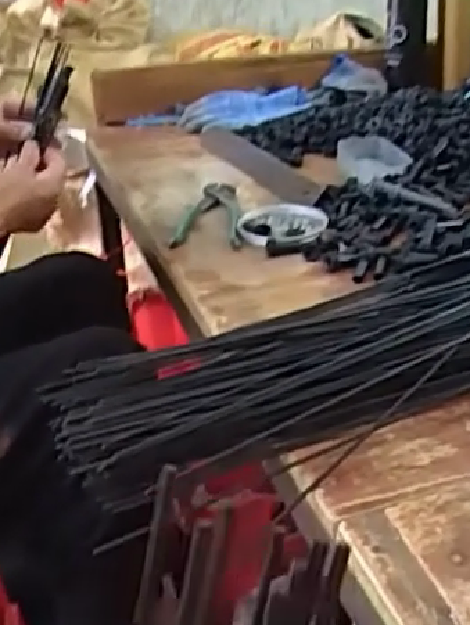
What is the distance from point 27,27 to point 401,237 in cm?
166.0

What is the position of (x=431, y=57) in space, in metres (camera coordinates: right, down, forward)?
(0.315, -0.408, 1.287)

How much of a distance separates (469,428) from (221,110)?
2.480 feet

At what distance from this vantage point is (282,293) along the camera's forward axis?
0.723 m

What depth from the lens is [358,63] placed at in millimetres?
1251

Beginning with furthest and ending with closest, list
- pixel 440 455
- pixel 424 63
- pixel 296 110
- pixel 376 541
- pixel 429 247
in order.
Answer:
pixel 424 63 → pixel 296 110 → pixel 429 247 → pixel 440 455 → pixel 376 541

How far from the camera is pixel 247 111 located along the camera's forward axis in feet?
3.857

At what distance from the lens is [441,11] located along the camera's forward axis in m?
1.231

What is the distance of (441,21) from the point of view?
4.073 ft

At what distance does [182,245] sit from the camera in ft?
2.721

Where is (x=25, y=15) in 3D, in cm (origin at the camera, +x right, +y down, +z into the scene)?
(-53.8, -76.0, 210.1)

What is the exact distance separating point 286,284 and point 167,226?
174mm

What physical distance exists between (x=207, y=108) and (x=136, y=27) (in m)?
1.152

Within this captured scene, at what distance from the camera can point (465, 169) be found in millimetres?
917

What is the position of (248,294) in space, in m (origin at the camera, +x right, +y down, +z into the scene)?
(0.012, -0.016, 0.727)

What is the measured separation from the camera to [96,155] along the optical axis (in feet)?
3.841

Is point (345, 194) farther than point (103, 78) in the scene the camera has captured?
No

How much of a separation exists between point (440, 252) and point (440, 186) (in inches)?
6.33

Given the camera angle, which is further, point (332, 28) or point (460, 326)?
point (332, 28)

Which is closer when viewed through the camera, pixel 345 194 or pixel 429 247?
pixel 429 247

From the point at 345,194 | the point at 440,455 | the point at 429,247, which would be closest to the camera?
the point at 440,455

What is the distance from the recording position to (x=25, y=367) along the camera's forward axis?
0.840 metres

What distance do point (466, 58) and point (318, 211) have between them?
23.72 inches
